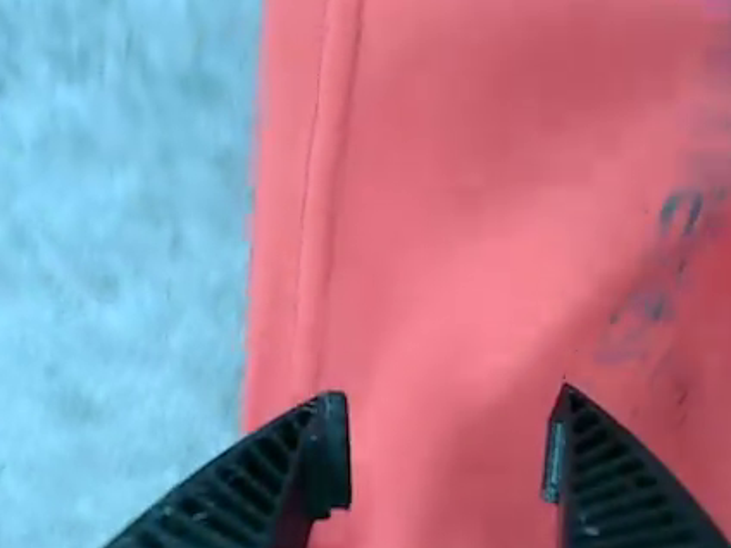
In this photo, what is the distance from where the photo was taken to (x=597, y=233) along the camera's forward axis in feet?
0.55

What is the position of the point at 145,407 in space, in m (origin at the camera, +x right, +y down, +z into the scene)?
(-0.052, 0.032, 0.187)

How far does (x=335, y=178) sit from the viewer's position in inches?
6.52

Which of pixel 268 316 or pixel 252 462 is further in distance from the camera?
pixel 268 316

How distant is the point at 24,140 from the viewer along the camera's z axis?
16.4 centimetres

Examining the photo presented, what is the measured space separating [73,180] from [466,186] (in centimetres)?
8.3

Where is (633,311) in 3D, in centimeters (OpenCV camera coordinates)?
(5.9, 0.8, 17.1)

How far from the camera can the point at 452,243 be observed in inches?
6.70

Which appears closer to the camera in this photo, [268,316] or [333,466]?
[333,466]

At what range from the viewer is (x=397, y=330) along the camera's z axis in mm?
177

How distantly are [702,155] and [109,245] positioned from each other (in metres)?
0.13

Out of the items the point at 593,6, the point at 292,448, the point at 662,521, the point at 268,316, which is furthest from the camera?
the point at 268,316

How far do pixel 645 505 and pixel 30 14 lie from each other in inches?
5.56

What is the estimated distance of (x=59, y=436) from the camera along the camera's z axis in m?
0.19

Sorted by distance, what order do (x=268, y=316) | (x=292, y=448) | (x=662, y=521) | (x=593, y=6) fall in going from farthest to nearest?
(x=268, y=316)
(x=593, y=6)
(x=292, y=448)
(x=662, y=521)

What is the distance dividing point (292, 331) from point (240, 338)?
12 mm

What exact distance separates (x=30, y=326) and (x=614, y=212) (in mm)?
132

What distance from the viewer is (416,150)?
0.16 m

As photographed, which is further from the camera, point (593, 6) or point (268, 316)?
point (268, 316)

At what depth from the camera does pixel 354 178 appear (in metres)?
0.17

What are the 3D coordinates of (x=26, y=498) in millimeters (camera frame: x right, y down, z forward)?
(-84, 56, 197)

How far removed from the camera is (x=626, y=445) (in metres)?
0.11
